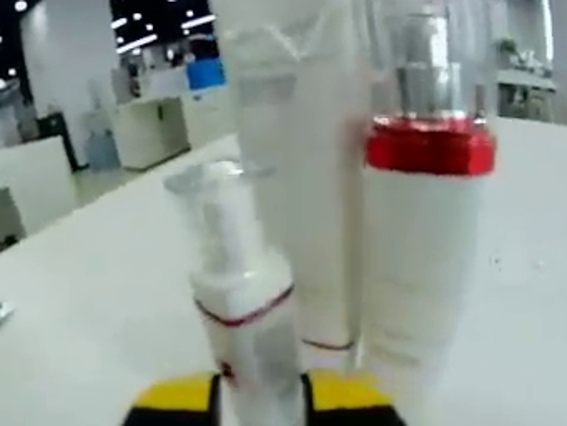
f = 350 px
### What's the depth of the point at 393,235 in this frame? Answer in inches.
The depth of the point at 393,235 is 3.7 in.

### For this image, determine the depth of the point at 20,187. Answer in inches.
The point at 20,187 has a depth from the camera of 55.2 in.

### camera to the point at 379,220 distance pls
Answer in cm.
The depth of the point at 379,220 is 9.5 cm.

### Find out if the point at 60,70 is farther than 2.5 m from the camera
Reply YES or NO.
YES

